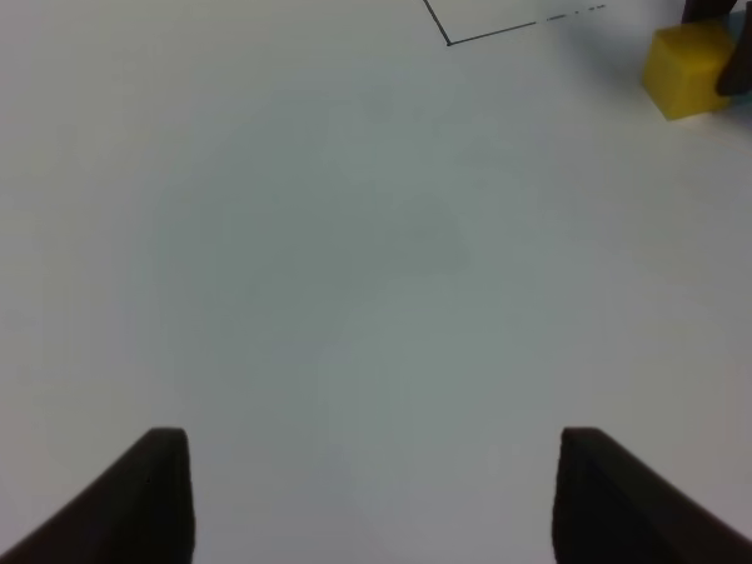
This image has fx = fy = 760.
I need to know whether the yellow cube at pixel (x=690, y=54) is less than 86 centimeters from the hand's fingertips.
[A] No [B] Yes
B
